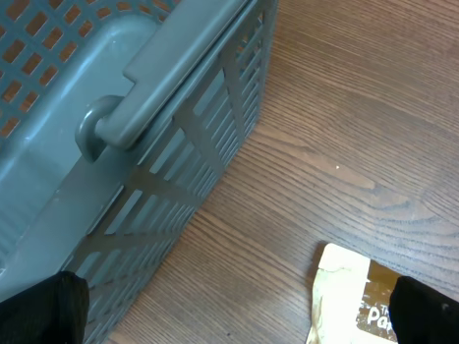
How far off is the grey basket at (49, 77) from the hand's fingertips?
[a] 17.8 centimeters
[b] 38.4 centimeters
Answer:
[b]
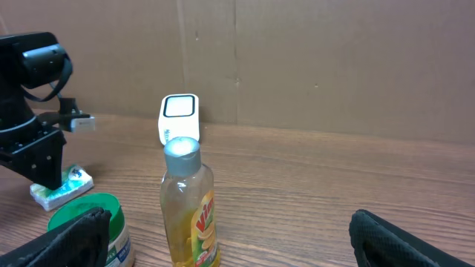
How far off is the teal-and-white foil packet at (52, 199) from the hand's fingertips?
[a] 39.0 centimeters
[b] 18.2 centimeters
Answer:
[a]
